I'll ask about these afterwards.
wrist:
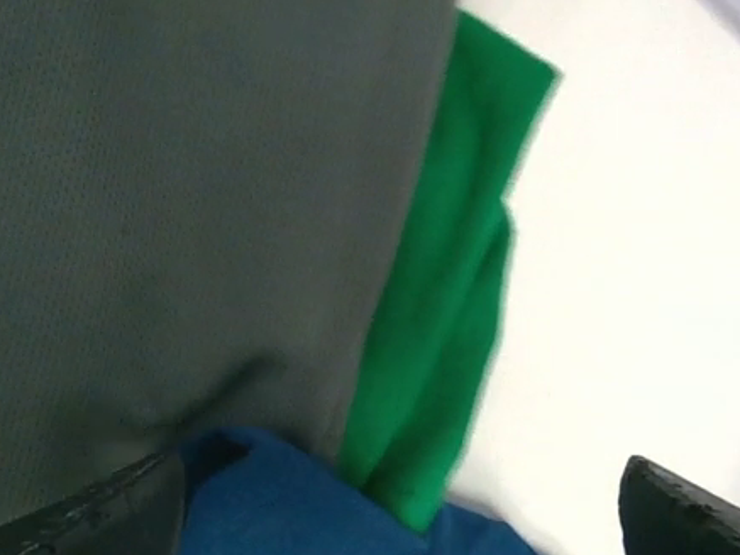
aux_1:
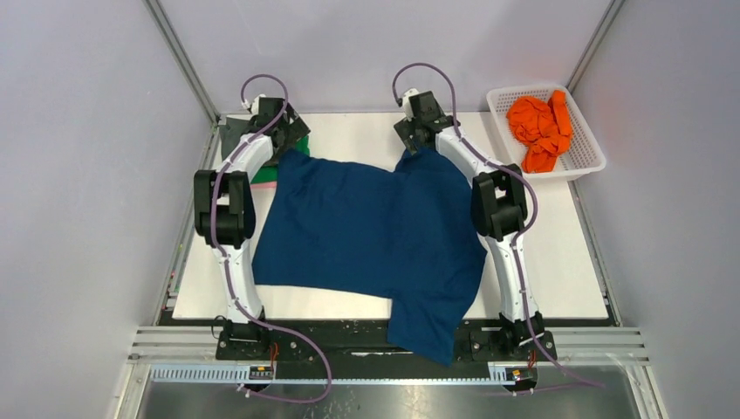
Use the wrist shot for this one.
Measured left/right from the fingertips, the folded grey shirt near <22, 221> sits 6.6 cm left.
